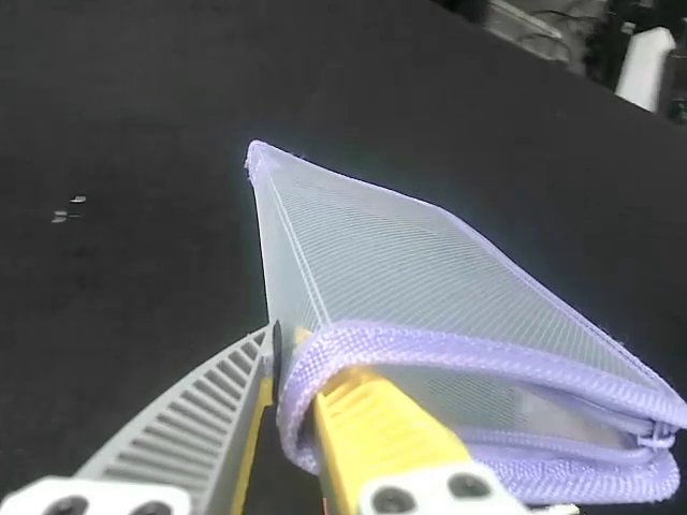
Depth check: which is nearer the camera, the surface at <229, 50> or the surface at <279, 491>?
the surface at <279, 491>
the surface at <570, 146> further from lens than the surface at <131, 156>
yes
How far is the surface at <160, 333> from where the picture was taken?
0.315 m
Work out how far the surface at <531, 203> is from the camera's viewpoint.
0.380 m
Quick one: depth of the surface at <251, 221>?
0.339 m
